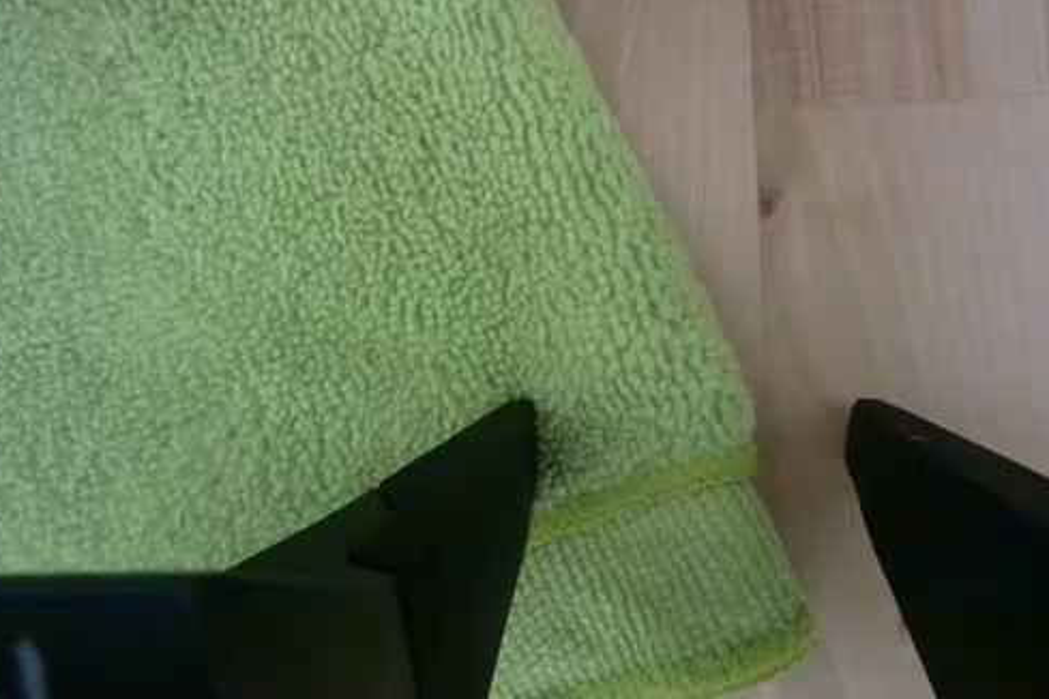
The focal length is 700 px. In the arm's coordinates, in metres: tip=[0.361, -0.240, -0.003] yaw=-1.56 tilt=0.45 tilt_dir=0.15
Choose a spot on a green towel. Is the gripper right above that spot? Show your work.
Green towel: pixel (303, 236)
Where the gripper would land: (689, 442)
Gap right in the picture: about -0.062 m
Gap up in the picture: about 0.033 m
Picture right, in the arm's axes = (cos(yaw), sin(yaw)) = (cos(-1.56), sin(-1.56)) = (0.011, -1.000)
Picture up, in the arm's axes = (-sin(yaw), cos(yaw)) = (1.000, 0.011)
Move = gap right * picture right + gap up * picture up = -0.062 * (0.011, -1.000) + 0.033 * (1.000, 0.011) = (0.032, 0.062) m
New position = tip + move = (0.361, -0.240) + (0.032, 0.062) = (0.393, -0.178) m
Length of the move = sqrt(0.032^2 + 0.062^2) = 0.070 m
Lined up (within 0.02 m)? 0.070 >= 0.02, so no
